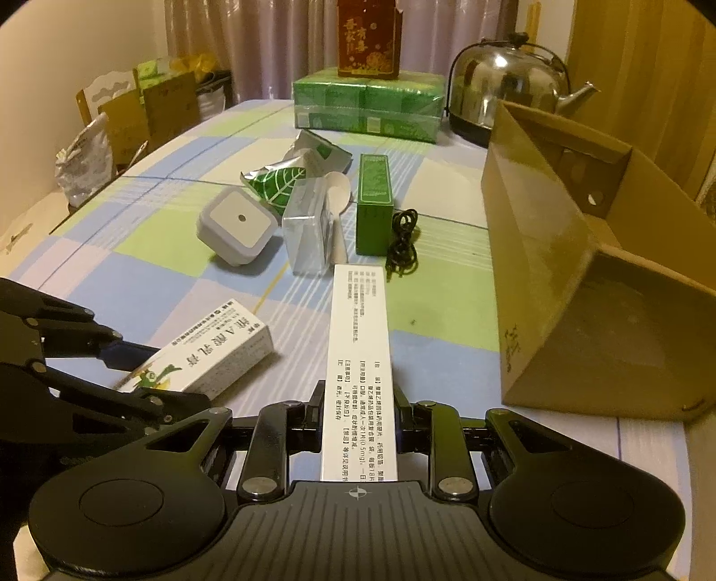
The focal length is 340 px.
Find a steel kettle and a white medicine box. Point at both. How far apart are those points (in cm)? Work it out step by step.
Steel kettle: at (506, 85), depth ≈ 45.7 cm
White medicine box: at (360, 358), depth ≈ 11.6 cm
Gap across the image ≈ 49.7 cm
Depth gap = 45.7 − 11.6 = 34.1 cm
Straight-line distance = √(gap across the image² + depth gap²) = √(49.7² + 34.1²) = 60.3 cm
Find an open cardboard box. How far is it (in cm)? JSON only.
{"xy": [582, 277], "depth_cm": 12.2}
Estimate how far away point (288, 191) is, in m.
0.338
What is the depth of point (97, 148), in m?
0.833
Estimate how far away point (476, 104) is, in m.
0.505
